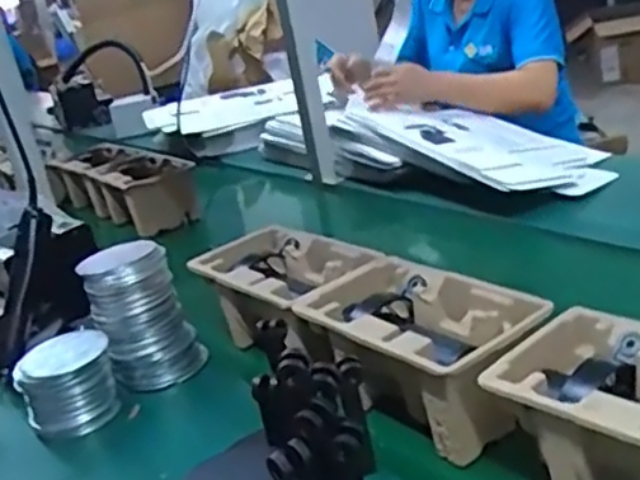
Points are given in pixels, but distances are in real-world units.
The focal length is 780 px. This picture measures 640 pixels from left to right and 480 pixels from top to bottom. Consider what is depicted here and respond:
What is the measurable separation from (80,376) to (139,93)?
1988 mm

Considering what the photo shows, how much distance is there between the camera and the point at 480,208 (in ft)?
4.565

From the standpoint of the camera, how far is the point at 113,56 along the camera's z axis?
2.758m

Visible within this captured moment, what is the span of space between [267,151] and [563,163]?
0.778 m

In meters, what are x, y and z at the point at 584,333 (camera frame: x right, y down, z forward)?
(0.227, 0.080, 0.665)

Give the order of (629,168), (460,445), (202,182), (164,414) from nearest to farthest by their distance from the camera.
1. (460,445)
2. (164,414)
3. (629,168)
4. (202,182)

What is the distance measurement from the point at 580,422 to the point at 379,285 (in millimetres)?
339

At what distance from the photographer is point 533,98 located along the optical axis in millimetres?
1599

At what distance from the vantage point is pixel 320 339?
2.686ft

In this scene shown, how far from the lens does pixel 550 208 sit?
1.280 meters

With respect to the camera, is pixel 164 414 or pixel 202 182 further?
pixel 202 182

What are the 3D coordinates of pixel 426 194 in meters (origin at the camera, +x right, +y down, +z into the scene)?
(0.198, -0.084, 1.454)

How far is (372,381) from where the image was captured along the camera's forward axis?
2.535ft

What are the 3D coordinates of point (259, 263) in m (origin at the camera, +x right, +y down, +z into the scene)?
(-0.075, 0.029, 0.973)

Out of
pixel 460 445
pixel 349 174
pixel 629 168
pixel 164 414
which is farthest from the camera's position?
pixel 349 174

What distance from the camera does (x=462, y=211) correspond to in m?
1.413

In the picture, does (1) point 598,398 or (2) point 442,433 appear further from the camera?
(2) point 442,433

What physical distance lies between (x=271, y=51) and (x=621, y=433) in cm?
211.9

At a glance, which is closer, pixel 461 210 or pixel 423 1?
pixel 461 210

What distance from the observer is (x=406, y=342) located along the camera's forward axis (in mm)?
691

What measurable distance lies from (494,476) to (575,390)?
0.128m

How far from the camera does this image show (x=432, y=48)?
1.909 metres

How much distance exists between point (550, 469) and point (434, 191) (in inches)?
34.01
